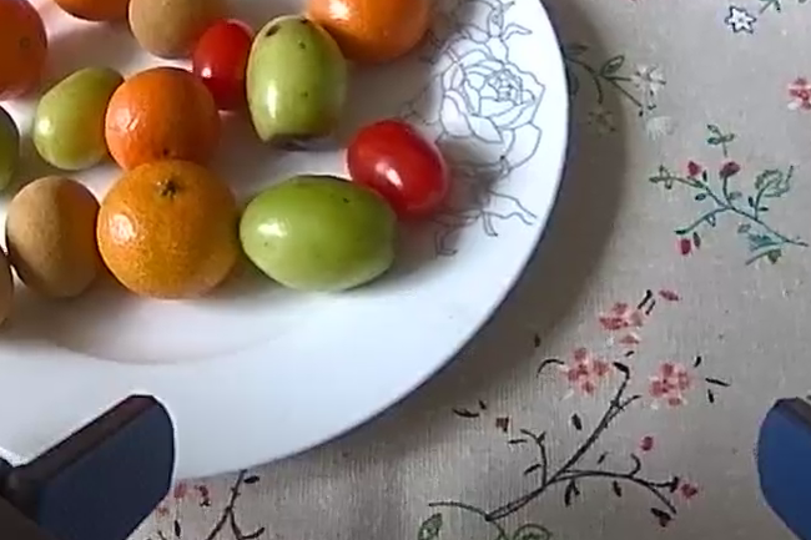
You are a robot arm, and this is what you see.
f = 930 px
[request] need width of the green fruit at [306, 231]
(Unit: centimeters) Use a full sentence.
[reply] A grasp on the green fruit at [306, 231] requires a jaw opening of about 2.6 centimeters.
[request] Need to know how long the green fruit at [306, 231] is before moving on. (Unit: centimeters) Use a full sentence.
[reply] Physically, the green fruit at [306, 231] is about 3.6 centimeters in length.
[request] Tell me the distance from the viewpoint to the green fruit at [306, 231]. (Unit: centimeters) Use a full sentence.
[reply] From the lens, the green fruit at [306, 231] is about 20.7 centimeters away.
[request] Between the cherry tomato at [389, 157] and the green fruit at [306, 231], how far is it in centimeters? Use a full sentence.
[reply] A straight line from the green fruit at [306, 231] to the cherry tomato at [389, 157] would be 2.9 centimeters long.
